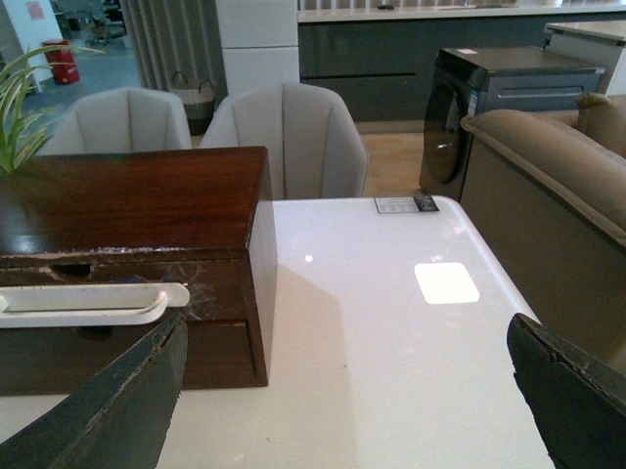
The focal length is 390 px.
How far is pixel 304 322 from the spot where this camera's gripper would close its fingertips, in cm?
49.3

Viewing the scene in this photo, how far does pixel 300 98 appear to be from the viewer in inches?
45.37

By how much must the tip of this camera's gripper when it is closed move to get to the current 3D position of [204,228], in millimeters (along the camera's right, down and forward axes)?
(-115, -33, 285)

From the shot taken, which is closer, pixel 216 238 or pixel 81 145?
pixel 216 238

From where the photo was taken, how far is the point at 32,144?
73.0 centimetres

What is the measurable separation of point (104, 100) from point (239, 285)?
98.2 centimetres

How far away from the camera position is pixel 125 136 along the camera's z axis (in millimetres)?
1127

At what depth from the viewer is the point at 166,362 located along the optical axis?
0.09m

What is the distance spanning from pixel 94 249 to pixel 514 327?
367 millimetres

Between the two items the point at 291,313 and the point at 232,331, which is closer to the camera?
the point at 232,331

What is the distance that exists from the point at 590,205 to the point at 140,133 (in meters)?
1.26

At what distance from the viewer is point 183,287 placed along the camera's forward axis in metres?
0.38

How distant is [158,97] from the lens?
1.09 m

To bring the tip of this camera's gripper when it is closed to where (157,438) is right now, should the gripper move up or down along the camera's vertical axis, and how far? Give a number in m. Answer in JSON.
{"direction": "down", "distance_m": 0.022}

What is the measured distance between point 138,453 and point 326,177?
3.706 ft

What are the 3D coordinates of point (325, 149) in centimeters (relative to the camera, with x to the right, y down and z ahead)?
(3.6, -26.7, 116.5)

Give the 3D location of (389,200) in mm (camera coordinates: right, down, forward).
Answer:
(176, -89, 900)

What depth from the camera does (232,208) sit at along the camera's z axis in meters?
0.42

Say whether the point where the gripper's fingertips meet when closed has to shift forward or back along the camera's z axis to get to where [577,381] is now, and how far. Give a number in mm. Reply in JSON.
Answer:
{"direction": "back", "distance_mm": 24}

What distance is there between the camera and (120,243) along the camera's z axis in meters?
0.37

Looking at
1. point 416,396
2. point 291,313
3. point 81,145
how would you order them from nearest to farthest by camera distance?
point 416,396
point 291,313
point 81,145

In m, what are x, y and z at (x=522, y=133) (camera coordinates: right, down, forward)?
(0.739, -0.374, 1.363)

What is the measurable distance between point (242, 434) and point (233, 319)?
0.452 ft

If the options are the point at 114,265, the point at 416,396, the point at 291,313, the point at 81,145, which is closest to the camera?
the point at 114,265

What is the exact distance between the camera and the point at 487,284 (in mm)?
662

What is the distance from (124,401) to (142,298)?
33.5 cm
